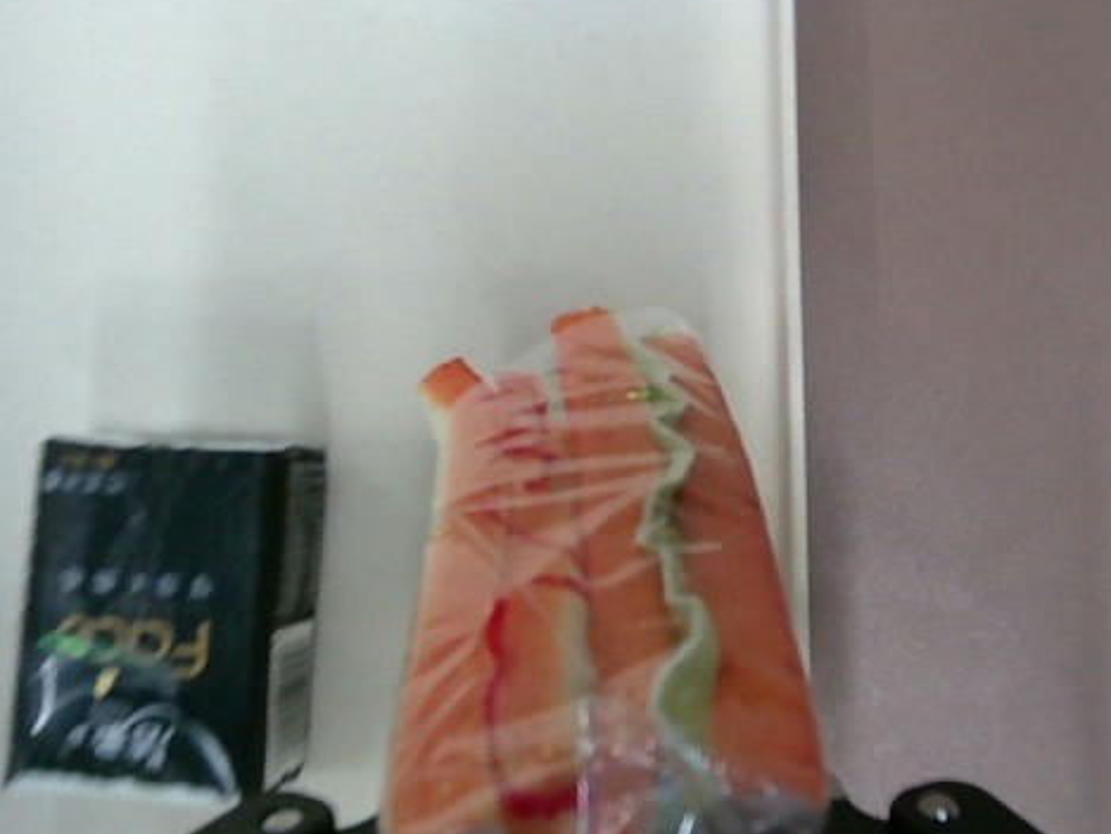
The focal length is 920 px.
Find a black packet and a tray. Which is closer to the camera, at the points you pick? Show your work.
Black packet: at (153, 618), depth ≈ 18.0 cm
Tray: at (281, 115), depth ≈ 22.4 cm
Depths: 18.0 < 22.4
Closer to the camera: black packet
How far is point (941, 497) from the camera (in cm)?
21.4
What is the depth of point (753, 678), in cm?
9.3
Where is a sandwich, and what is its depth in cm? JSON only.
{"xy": [601, 618], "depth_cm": 9.6}
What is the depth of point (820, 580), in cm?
21.4
